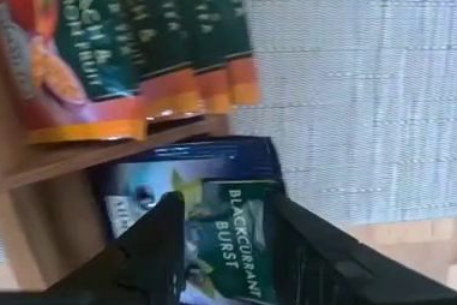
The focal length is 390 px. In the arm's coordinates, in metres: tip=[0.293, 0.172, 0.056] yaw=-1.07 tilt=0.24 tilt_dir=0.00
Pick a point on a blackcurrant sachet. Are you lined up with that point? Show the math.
Blackcurrant sachet: pixel (212, 238)
Where the gripper would land: (227, 211)
Error right in the picture ≈ -0.004 m
Error up in the picture ≈ -0.009 m
Picture right, in the arm's axes = (cos(yaw), sin(yaw)) = (cos(-1.07), sin(-1.07)) = (0.480, -0.877)
Picture up, in the arm's axes = (-sin(yaw), cos(yaw)) = (0.877, 0.480)
Move = error right · picture right + error up · picture up = -0.004 · (0.480, -0.877) + (-0.009) · (0.877, 0.480) = (-0.010, -0.001) m
New position = tip + move = (0.293, 0.172) + (-0.010, -0.001) = (0.283, 0.171) m
Length of the move = √((-0.010)² + (-0.001)²) = 0.010 m
Lined up (within 0.02 m)? 0.010 < 0.02, so yes
